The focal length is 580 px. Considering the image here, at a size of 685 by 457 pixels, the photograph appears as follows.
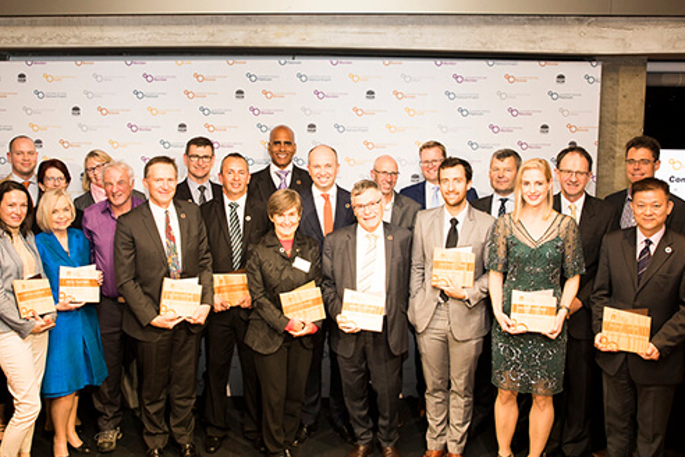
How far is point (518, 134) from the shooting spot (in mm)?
4933

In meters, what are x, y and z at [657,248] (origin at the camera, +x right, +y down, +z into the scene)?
(1.64, 0.10, 3.19)

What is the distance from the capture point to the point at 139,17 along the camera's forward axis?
14.6 ft

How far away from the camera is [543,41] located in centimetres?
468

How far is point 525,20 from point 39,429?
4.71m

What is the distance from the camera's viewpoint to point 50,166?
3845 mm

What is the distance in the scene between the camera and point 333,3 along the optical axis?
4375 mm

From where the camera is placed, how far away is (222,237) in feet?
12.0

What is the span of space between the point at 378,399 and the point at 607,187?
2907 millimetres

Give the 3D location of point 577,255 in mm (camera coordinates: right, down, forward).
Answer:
(1250, 139, 3251)

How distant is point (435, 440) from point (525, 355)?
2.64 feet

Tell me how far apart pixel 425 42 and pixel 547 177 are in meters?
1.92

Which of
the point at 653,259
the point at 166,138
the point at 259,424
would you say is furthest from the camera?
the point at 166,138

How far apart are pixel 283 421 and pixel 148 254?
4.32 feet

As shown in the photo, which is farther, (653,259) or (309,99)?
(309,99)

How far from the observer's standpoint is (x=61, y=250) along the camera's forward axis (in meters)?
3.24

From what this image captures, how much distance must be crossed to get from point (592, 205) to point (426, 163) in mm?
1075

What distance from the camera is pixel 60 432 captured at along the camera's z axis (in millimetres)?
3483

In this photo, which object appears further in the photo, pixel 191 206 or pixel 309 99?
pixel 309 99

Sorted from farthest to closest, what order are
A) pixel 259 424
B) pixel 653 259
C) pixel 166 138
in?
pixel 166 138 > pixel 259 424 > pixel 653 259

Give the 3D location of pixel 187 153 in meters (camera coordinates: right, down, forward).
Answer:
(-1.09, -0.52, 3.98)

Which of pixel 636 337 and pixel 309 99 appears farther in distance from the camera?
pixel 309 99

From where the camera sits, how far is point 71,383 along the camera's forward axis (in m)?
3.34
